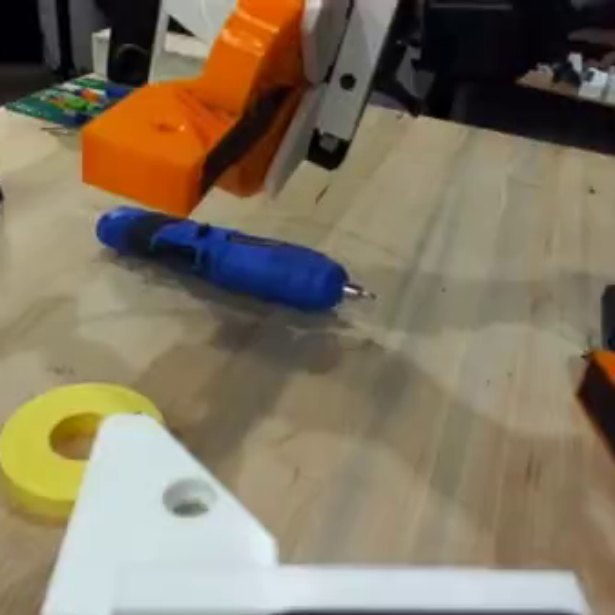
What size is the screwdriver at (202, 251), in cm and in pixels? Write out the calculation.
Physical size ≈ 22.9 cm
Opposite edges: (96, 224), (374, 297)
Size in the image = √((374 - 96)² + (297 - 224)²) = 287 px
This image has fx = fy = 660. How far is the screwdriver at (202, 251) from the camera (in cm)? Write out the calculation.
Depth = focal length × physical size / size in the image = 660 × 22.9 / 287 = 52.7 cm
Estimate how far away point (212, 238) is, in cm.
50.6
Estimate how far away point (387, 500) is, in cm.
36.5
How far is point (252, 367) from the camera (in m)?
0.447
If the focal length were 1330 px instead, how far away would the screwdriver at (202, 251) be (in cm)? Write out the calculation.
Depth = focal length × physical size / size in the image = 1330 × 22.9 / 287 = 106.1 cm
